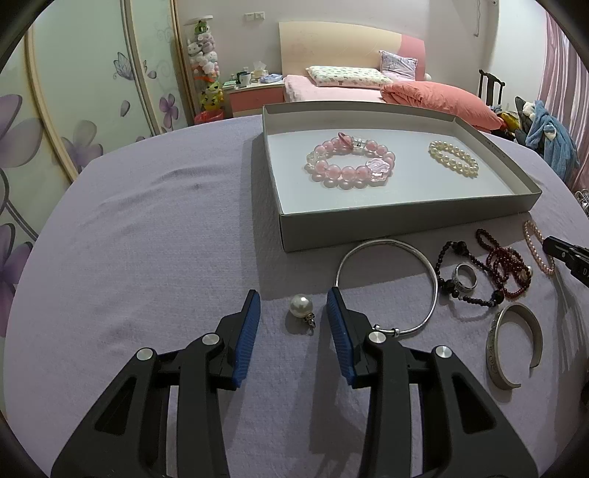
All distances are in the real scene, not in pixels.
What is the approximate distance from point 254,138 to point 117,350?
262 millimetres

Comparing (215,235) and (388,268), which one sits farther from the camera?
(215,235)

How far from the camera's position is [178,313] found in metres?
0.121

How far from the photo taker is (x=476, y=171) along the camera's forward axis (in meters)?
0.211

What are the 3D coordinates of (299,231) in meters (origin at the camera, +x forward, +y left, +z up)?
(0.132, -0.003, 0.004)

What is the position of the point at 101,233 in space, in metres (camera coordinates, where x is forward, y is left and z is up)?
(0.168, 0.194, 0.006)

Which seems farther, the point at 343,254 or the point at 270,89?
the point at 270,89

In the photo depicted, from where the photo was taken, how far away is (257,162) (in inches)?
8.72

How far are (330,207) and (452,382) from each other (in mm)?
145

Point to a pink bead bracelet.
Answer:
[350,161]

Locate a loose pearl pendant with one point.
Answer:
[301,306]

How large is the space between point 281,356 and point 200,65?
206.8 cm

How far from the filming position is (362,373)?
62mm

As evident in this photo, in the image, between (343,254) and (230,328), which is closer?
(230,328)

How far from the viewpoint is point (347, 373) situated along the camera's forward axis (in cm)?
6.7

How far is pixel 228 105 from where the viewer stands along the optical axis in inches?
64.28

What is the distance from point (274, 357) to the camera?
0.350ft

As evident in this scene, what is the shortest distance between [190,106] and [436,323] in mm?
2236

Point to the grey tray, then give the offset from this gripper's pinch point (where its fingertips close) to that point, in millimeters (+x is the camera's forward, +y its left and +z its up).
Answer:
[405,223], offset (11, -75, 45)

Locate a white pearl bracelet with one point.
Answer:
(454, 159)

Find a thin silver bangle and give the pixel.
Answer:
[388, 285]

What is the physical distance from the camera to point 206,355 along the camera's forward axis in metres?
0.066
